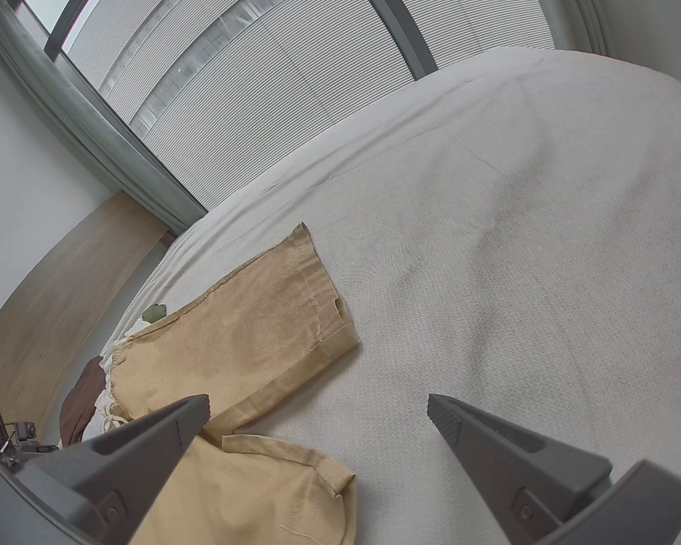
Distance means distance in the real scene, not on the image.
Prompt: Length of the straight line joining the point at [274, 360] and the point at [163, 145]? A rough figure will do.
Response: 145 centimeters

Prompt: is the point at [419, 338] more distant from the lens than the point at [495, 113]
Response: No

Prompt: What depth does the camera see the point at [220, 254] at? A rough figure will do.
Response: 48 centimeters

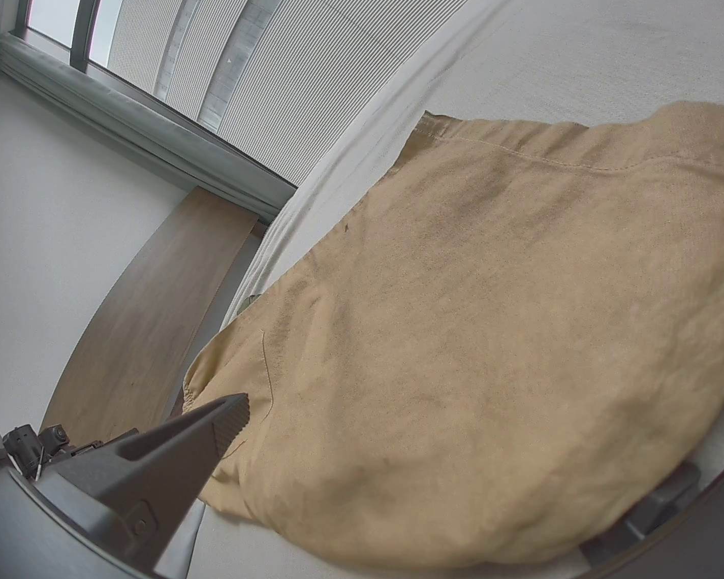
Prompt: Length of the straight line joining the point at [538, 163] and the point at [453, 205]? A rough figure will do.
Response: 4 centimeters

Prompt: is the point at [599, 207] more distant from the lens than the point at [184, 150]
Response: No

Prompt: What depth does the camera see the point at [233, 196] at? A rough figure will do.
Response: 123 centimeters

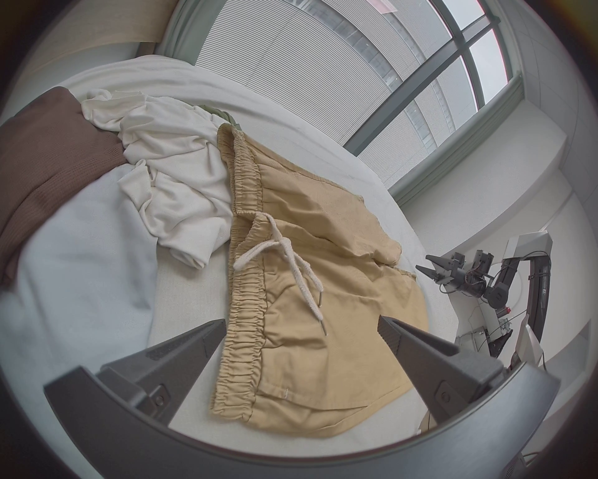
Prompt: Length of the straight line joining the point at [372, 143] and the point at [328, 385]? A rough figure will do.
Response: 158 centimeters

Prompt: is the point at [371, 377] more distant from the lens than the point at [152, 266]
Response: Yes

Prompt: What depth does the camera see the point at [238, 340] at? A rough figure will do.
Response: 11 centimeters

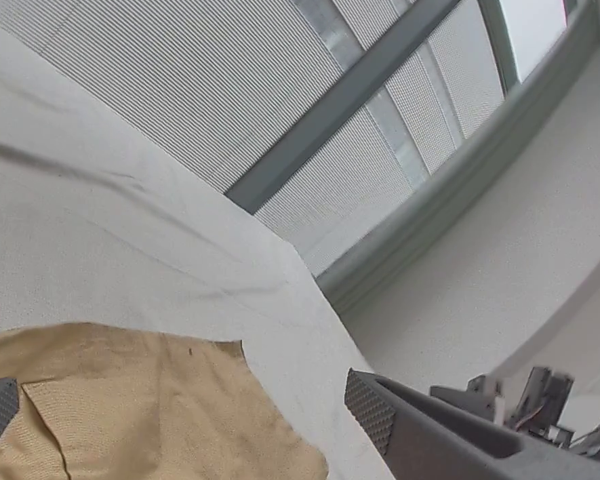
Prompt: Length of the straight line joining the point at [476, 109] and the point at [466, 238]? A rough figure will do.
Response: 71 centimeters

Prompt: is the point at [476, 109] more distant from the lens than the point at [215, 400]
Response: Yes

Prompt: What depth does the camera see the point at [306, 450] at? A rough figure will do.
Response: 48 centimeters

